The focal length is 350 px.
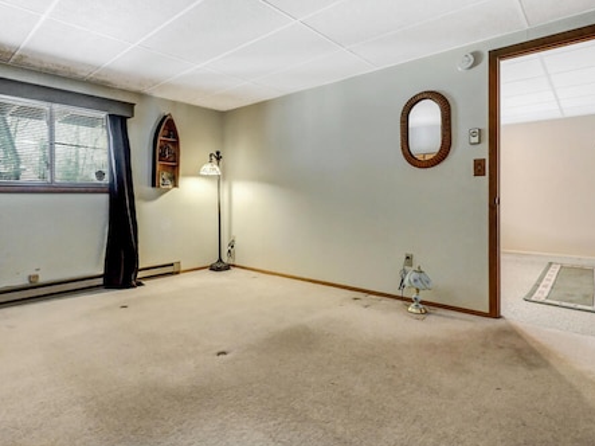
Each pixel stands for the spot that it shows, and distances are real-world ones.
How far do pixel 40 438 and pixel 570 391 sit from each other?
2597 mm

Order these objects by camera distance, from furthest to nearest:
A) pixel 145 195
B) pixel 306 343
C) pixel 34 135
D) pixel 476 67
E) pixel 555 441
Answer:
pixel 145 195 → pixel 34 135 → pixel 476 67 → pixel 306 343 → pixel 555 441

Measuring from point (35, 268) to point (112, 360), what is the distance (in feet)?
6.89

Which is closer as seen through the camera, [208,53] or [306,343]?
[306,343]

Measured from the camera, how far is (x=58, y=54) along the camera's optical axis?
3168 mm

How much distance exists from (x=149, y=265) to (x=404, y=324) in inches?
128

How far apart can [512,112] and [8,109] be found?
676cm

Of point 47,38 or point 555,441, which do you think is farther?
point 47,38

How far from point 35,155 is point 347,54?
3414 mm

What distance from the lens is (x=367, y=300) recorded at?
146 inches

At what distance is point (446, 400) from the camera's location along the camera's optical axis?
189cm

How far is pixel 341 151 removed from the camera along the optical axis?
4.08 metres

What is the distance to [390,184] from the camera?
3707 mm

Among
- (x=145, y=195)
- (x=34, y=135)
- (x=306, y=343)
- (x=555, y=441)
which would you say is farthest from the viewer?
(x=145, y=195)

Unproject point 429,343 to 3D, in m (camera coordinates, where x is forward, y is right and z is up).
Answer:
(2.63, 0.94, -0.85)

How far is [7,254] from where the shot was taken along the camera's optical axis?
11.5 feet

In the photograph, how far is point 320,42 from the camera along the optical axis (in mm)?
3013

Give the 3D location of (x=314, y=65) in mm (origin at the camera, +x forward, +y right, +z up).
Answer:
(3536, 178, 1628)

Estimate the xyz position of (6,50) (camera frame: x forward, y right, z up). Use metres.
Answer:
(3.05, -2.64, 1.57)

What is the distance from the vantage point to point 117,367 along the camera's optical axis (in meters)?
2.23

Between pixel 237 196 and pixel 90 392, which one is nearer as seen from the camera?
pixel 90 392

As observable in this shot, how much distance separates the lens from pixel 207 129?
17.1 feet

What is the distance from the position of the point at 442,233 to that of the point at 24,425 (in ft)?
10.6
